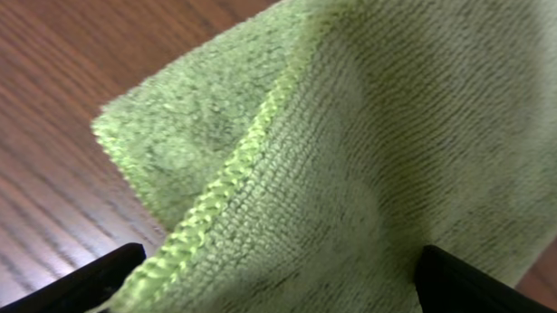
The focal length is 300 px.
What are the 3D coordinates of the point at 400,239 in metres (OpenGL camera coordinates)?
(0.039, -0.026, -0.094)

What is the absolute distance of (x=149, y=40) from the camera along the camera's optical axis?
0.458 feet

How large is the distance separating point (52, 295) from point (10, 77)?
4.71 inches

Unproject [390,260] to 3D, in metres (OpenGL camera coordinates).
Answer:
(0.036, -0.033, -0.094)

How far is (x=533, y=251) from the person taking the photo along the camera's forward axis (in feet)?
0.36

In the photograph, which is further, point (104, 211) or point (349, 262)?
point (104, 211)

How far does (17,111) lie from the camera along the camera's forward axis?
5.12 inches

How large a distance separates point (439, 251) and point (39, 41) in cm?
18.3

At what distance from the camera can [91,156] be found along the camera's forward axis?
0.13 meters

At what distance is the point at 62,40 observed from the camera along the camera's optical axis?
13.5 centimetres

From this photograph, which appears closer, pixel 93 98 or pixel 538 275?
pixel 93 98

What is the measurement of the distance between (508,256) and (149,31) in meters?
0.18

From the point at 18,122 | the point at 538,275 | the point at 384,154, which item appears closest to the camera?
the point at 384,154

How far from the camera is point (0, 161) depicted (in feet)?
0.42

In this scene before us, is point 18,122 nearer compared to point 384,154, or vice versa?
point 384,154

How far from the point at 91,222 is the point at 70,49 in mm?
80

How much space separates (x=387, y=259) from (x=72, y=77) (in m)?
0.15

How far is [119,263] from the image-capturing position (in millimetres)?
81

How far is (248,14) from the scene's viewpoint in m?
0.15

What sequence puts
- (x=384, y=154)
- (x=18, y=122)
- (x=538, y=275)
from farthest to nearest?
(x=538, y=275) → (x=18, y=122) → (x=384, y=154)

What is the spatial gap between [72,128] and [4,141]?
28mm

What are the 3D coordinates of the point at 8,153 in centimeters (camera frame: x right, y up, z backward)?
(-11.9, 0.1, -12.8)

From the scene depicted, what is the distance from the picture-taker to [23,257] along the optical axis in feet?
0.41
